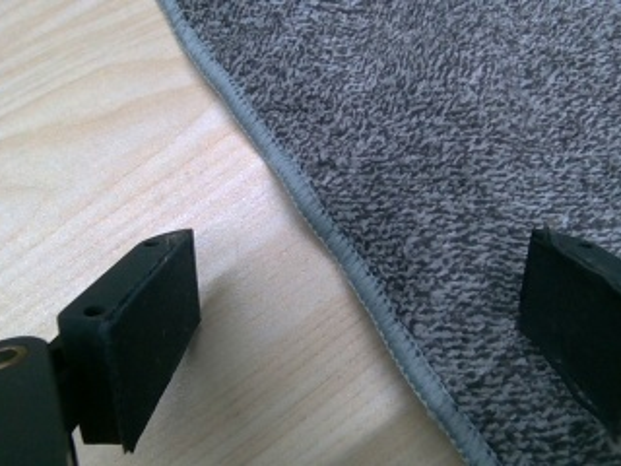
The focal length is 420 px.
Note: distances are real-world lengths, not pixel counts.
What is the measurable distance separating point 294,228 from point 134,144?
0.178ft

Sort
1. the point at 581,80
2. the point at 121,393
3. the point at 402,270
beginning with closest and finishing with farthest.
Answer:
the point at 121,393 < the point at 402,270 < the point at 581,80

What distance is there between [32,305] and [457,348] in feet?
0.34

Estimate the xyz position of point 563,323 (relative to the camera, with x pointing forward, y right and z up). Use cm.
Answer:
(7.6, 4.7, -1.7)

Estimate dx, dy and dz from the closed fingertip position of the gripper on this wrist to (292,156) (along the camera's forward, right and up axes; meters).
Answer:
(0.006, -0.018, 0.029)

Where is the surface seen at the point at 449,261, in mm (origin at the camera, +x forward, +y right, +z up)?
(92, 31, -6)

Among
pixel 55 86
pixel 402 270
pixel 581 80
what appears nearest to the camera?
pixel 402 270

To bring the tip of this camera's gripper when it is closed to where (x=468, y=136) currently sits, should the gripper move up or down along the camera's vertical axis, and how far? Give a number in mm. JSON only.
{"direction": "up", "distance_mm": 32}

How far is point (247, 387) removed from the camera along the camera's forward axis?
9.9 cm

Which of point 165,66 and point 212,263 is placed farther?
point 165,66

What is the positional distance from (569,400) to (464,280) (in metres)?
0.03

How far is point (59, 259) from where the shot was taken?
0.11m

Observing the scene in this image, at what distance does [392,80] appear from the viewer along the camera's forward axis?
0.11 meters

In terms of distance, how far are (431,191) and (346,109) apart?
32 millimetres

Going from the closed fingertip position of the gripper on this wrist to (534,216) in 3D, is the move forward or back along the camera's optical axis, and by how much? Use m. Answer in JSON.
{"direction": "back", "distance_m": 0.017}

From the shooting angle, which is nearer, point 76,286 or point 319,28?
point 76,286

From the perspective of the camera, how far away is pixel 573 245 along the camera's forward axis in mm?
77

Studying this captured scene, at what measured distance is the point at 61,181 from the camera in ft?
0.40

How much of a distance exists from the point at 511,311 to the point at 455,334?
1.4 cm

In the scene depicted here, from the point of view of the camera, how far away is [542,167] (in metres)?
0.10

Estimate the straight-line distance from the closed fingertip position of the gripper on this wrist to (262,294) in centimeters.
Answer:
2.7

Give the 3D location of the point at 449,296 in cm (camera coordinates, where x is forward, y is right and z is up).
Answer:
(9.0, 3.0, -1.4)

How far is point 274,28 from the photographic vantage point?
0.446 ft

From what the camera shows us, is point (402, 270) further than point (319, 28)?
No

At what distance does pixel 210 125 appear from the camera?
0.12m

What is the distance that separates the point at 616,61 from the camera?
11.6cm

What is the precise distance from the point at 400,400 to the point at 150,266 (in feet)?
0.20
